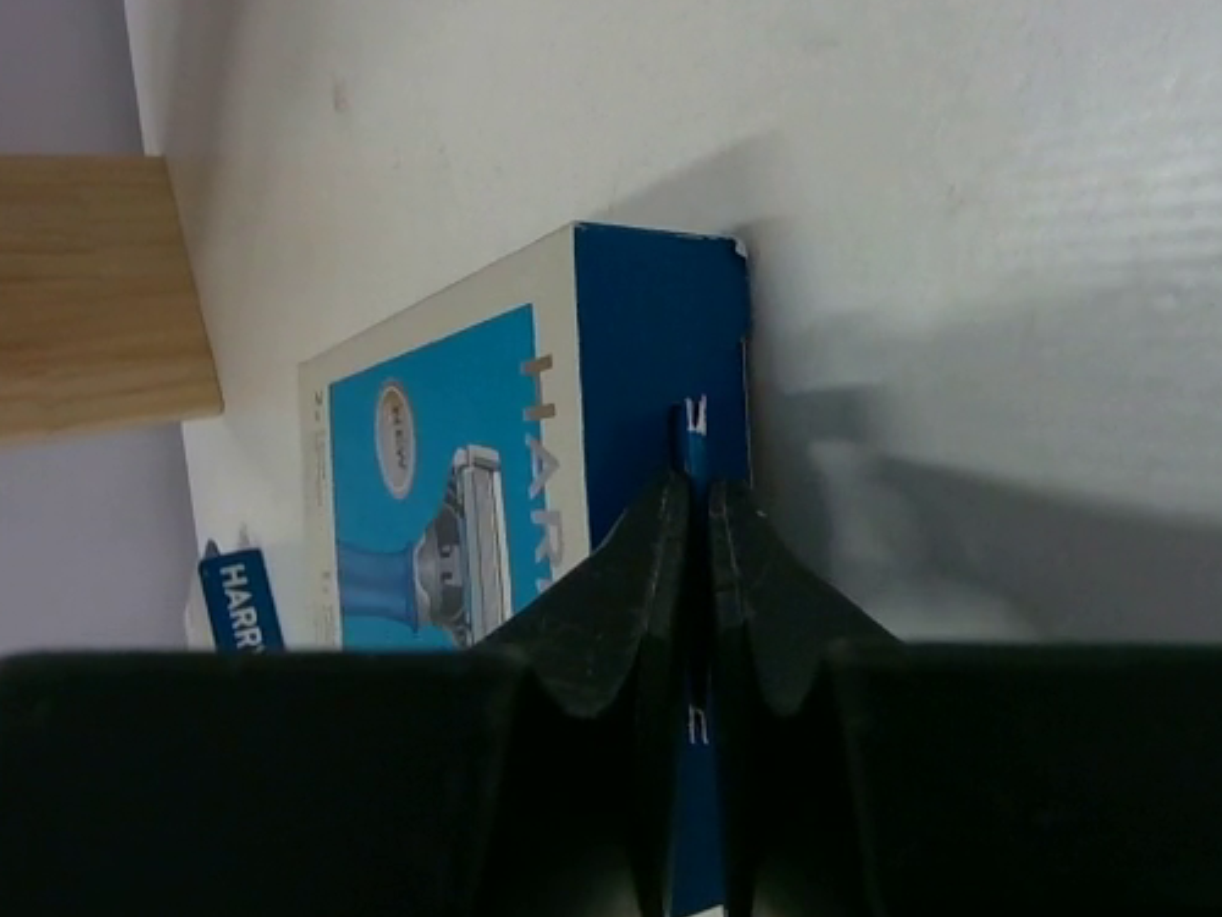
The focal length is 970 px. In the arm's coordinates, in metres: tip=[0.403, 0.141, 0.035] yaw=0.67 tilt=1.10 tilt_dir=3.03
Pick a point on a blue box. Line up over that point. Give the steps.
Blue box: pixel (487, 429)
Going straight down, the gripper lands at: (816, 450)
Gap right in the image: about -0.052 m
Gap up in the image: about -0.002 m
Image right, in the arm's axes = (cos(yaw), sin(yaw)) = (cos(0.67), sin(0.67)) = (0.784, 0.621)
Image up, in the arm's axes = (-sin(yaw), cos(yaw)) = (-0.621, 0.784)
Move = gap right * image right + gap up * image up = -0.052 * (0.784, 0.621) + (-0.002) * (-0.621, 0.784) = (-0.040, -0.034) m
Goal = tip + move = (0.403, 0.141) + (-0.040, -0.034) = (0.363, 0.107) m
Length of the move = sqrt((-0.040)^2 + (-0.034)^2) = 0.052 m
Lined up before the move (within 0.02 m)? 0.052 >= 0.02, so no
